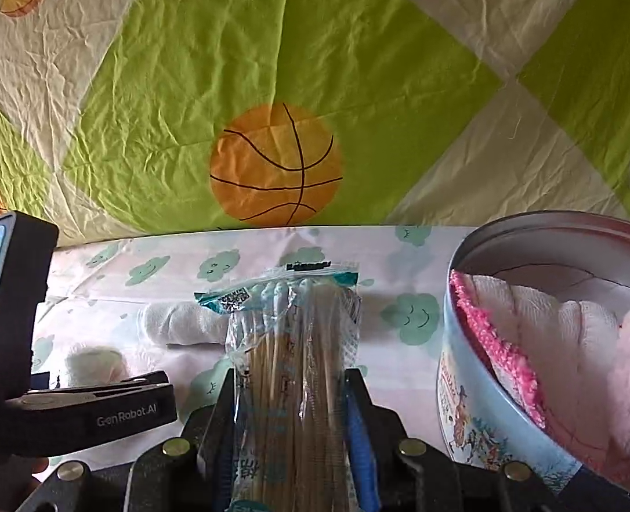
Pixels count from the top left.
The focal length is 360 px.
- camera range to the round tin at (507, 427) (centimetres): 10.3
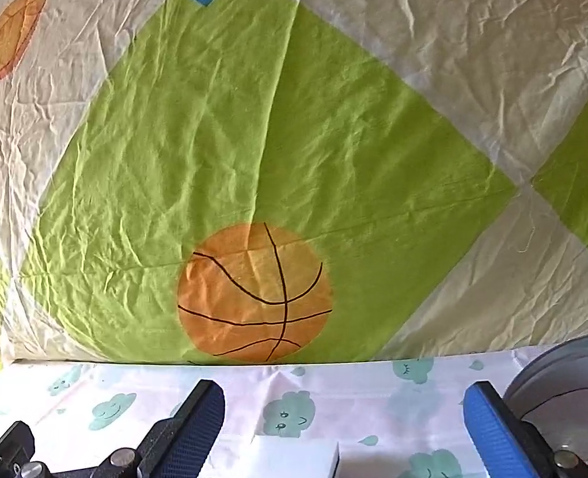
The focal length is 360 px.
- camera range to the wrinkled sheet at (280, 135) (centimetres): 27.3
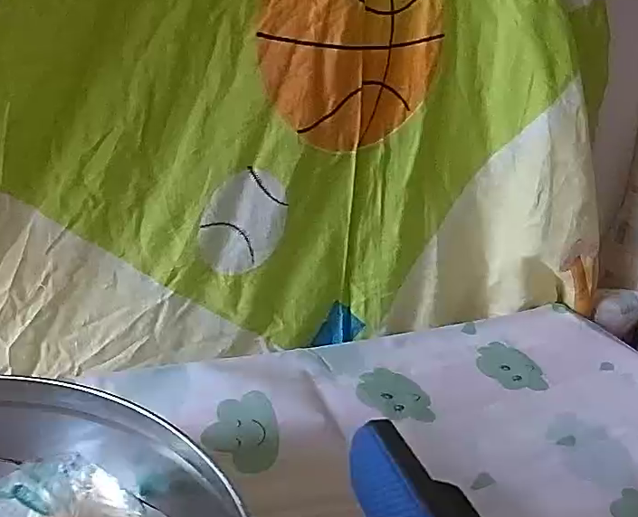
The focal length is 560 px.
- camera range to the round metal tin at (233, 495) (centimetres): 16.5
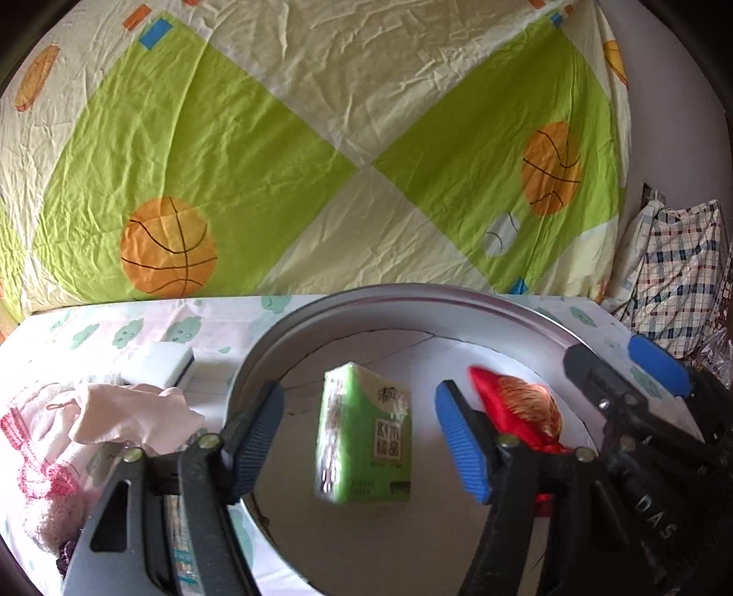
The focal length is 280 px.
- camera range to the bed at (151, 330) (centimetres): 28.4
